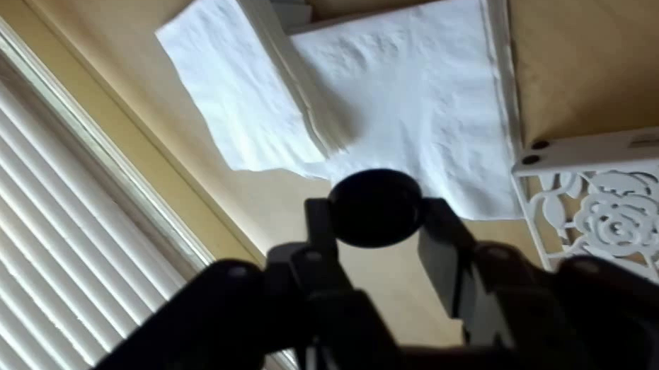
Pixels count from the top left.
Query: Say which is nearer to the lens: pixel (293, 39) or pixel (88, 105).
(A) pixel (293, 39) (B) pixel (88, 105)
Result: (A) pixel (293, 39)
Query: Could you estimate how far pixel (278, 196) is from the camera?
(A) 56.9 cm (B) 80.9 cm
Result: (A) 56.9 cm
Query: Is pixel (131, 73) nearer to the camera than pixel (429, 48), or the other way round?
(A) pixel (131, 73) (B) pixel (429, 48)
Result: (B) pixel (429, 48)
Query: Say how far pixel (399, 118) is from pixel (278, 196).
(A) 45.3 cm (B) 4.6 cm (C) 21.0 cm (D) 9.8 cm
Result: (C) 21.0 cm
